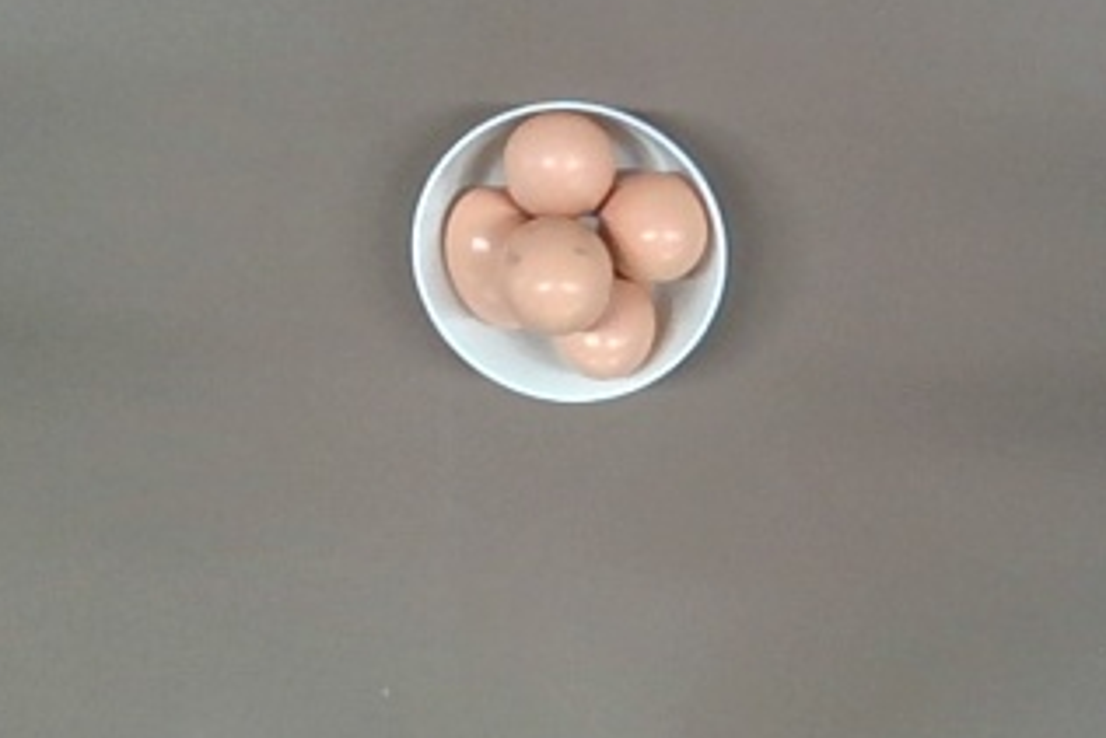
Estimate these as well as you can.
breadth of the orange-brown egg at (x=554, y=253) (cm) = 3.8
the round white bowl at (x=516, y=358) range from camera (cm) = 54.3
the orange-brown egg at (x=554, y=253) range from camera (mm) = 484
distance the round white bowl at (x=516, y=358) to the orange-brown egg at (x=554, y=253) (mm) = 73
